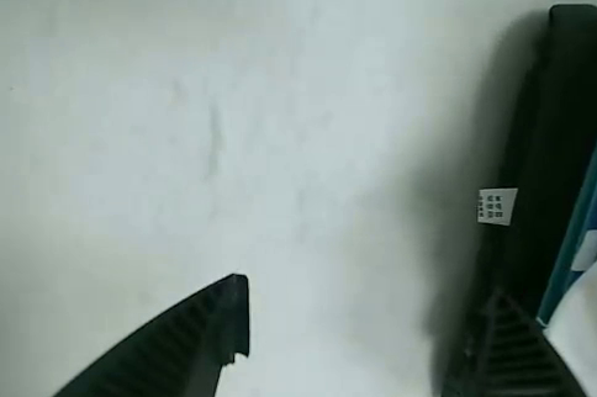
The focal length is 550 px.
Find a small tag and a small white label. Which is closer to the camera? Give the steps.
Small tag: pixel (495, 201), depth ≈ 21.5 cm
Small white label: pixel (596, 239), depth ≈ 17.4 cm
Comparison: 17.4 < 21.5
Closer to the camera: small white label
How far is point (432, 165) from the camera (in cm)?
22.6
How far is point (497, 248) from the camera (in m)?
0.222
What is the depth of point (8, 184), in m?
0.223
